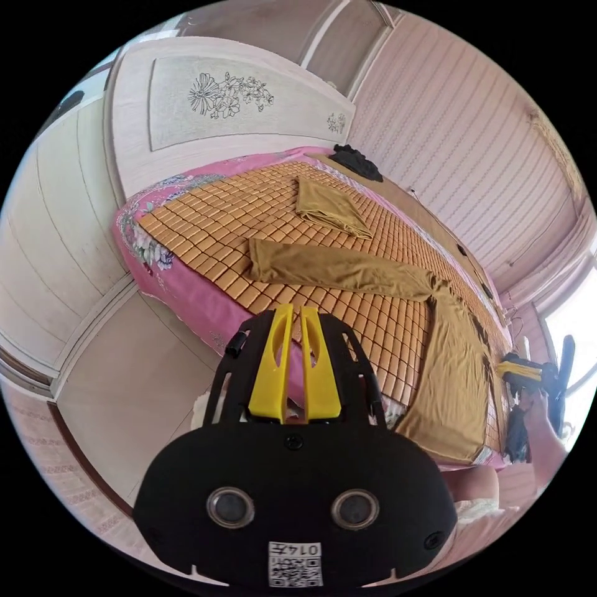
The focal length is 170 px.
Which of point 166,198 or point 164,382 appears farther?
point 164,382

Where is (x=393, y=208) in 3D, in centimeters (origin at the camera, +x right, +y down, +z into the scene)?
(52.5, -54.0, 82.0)

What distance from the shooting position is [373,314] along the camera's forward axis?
35.9cm

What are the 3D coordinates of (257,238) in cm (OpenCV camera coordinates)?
(-8.9, -13.9, 34.9)

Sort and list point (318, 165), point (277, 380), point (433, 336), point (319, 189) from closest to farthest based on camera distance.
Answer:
point (277, 380) < point (433, 336) < point (319, 189) < point (318, 165)

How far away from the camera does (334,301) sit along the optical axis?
342mm

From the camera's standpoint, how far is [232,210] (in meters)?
0.379

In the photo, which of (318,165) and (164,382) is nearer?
(164,382)

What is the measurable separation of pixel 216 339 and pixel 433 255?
3.109 feet

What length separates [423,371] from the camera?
0.331m

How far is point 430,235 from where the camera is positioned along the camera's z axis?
2.845 feet

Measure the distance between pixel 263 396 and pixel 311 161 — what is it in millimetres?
1139

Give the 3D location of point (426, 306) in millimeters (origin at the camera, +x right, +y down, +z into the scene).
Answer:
(390, 5, 458)

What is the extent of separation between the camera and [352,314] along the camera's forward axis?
0.341 m

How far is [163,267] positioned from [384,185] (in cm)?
155.7

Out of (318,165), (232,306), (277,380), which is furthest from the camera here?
(318,165)

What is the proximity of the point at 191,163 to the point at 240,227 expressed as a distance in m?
0.426

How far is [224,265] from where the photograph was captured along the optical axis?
294 mm

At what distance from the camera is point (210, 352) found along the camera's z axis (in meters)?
0.717

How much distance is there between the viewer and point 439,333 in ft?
1.353

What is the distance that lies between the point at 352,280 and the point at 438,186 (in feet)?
5.925

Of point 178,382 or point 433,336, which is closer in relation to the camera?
point 433,336

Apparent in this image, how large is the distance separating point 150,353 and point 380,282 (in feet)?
3.106
